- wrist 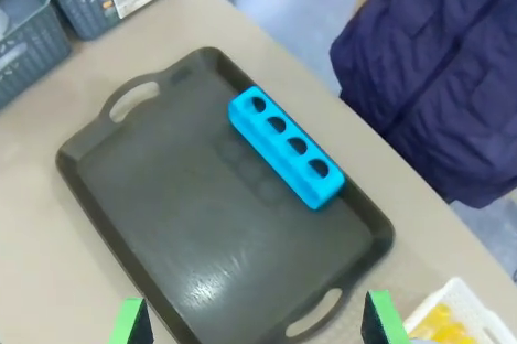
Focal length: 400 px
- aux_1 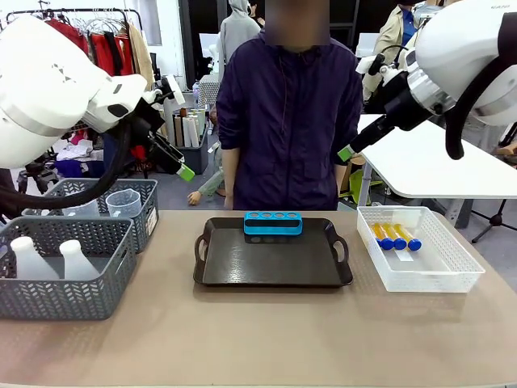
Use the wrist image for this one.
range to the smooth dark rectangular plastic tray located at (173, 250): 49.0 cm.
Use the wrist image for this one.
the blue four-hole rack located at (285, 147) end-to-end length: 17.3 cm.
